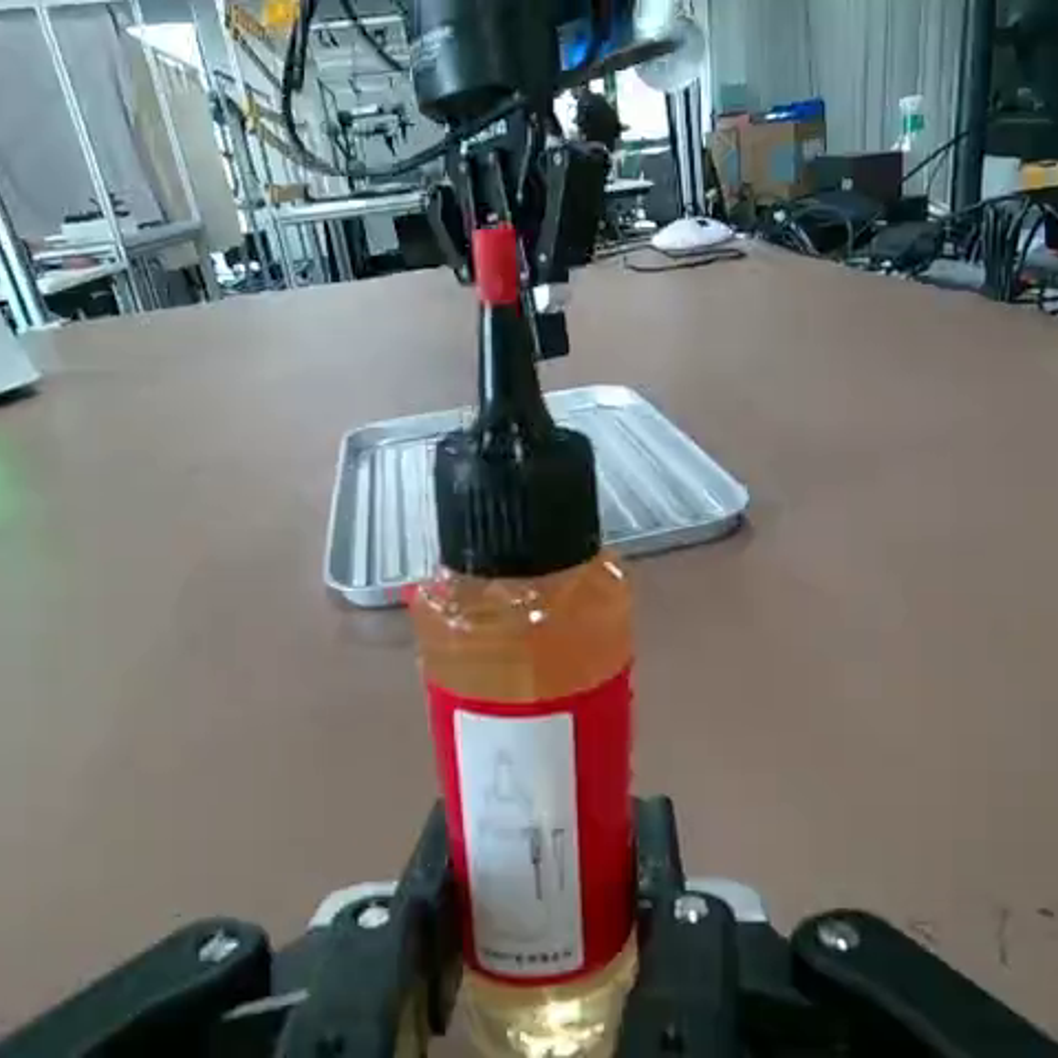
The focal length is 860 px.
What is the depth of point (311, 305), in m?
1.261
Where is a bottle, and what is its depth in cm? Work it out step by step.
Position in the image: (523, 629)
Endpoints: (418, 647), (630, 638)
Apparent span = √((630 − 418)² + (647 − 638)²) = 212 px
Actual span ≈ 2.8 cm
Distance from the camera = focal length × actual span / apparent span = 860 × 2.8 / 212 = 11.4 cm
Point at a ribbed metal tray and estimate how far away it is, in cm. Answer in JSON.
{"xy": [664, 494], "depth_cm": 43.5}
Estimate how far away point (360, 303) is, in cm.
122.8
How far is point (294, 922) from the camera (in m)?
0.218
